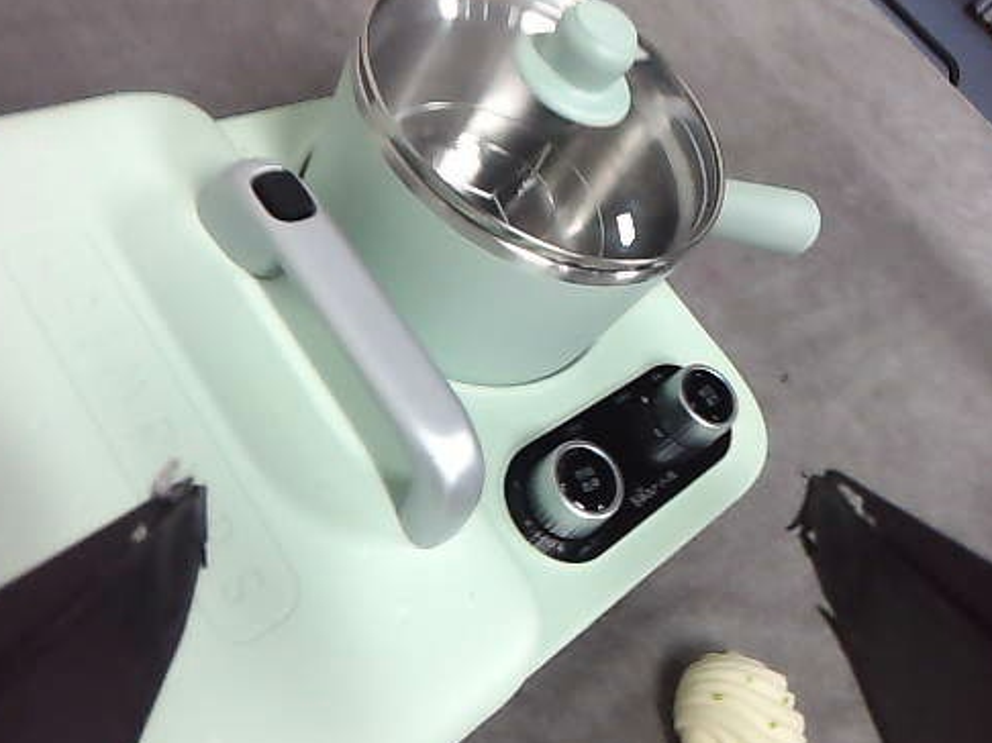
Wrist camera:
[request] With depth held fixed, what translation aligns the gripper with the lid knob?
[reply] Right by 22 mm; up by 27 mm
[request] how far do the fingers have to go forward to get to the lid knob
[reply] About 236 mm
